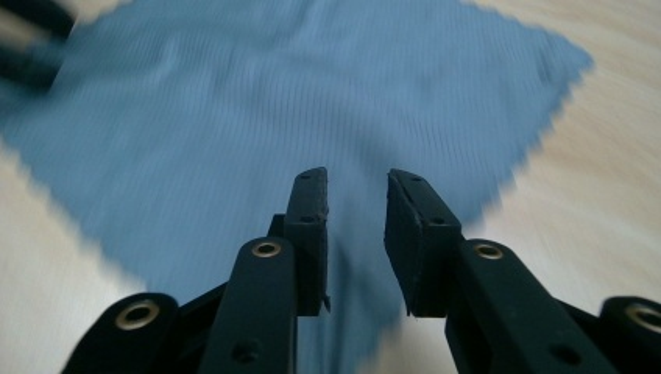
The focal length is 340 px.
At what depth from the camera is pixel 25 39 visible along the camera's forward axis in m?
0.191

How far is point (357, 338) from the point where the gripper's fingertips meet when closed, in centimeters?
4.8

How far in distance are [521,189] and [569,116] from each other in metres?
0.055

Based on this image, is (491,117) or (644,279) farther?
(491,117)

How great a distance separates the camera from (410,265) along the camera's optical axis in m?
0.079

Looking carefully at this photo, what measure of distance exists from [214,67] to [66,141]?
7.9 cm

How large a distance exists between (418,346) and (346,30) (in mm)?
169

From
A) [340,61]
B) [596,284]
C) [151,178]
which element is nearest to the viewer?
[596,284]

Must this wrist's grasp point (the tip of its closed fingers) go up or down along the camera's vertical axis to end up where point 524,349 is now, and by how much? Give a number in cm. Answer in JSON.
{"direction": "down", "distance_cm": 1.6}

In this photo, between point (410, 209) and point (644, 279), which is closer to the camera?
point (410, 209)

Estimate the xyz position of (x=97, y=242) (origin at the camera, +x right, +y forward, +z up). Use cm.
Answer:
(-9.4, 13.6, -2.2)

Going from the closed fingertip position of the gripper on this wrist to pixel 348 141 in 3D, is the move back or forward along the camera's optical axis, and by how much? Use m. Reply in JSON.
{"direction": "forward", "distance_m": 0.047}

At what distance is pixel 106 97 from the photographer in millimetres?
171

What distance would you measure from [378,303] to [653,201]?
12.9 cm

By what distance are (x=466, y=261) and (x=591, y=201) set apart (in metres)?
0.117

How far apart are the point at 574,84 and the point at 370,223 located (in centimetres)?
13.8

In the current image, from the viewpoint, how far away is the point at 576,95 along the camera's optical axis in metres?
0.174

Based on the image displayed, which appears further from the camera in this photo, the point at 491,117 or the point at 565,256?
the point at 491,117

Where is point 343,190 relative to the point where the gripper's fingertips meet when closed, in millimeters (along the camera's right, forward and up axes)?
(-3, 35, 5)

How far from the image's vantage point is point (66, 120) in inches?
6.48

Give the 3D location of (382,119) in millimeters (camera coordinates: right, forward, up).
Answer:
(26, 165, 33)

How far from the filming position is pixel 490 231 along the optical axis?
139 millimetres

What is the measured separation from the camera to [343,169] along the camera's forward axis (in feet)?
0.499

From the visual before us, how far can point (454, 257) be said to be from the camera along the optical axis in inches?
2.87

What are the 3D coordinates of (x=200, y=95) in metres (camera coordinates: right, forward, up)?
(-0.066, 0.172, 0.046)

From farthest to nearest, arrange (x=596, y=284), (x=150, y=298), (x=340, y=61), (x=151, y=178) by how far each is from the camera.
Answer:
(x=340, y=61)
(x=151, y=178)
(x=596, y=284)
(x=150, y=298)

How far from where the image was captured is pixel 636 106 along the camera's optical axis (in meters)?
0.171
